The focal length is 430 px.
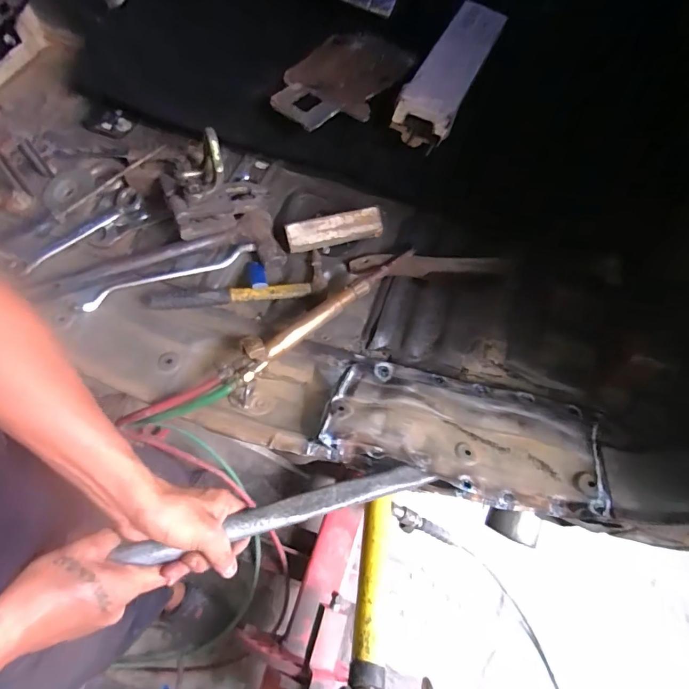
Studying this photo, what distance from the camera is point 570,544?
1263 mm

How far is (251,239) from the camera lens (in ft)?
2.120

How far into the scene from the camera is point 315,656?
81.4 centimetres

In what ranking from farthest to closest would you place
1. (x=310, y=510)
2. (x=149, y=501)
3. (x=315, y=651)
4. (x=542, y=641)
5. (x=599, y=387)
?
(x=542, y=641), (x=315, y=651), (x=599, y=387), (x=310, y=510), (x=149, y=501)

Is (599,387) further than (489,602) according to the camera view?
No

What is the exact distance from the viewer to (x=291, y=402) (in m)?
0.588

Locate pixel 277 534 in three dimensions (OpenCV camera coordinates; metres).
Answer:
(-0.165, 0.467, 1.055)

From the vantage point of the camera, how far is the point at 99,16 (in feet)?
2.303

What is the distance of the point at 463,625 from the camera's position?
1.153 meters

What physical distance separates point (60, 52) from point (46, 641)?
101.4cm

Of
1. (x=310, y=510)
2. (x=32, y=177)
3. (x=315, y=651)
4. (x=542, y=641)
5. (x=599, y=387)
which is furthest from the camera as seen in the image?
(x=542, y=641)

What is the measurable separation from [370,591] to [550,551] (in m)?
0.756

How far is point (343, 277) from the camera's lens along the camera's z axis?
0.684 meters

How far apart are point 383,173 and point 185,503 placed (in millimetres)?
577

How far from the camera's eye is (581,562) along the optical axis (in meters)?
1.259

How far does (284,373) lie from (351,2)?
652 millimetres

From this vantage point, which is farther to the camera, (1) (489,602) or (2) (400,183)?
(1) (489,602)

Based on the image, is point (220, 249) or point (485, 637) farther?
point (485, 637)

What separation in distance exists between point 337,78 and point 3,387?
615mm

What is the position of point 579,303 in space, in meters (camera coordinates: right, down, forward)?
(0.402, -0.070, 0.731)

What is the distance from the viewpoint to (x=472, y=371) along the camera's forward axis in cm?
61.7

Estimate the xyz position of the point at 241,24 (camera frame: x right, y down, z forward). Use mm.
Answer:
(-198, -615, 824)

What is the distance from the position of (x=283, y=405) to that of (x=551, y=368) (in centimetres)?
38.3
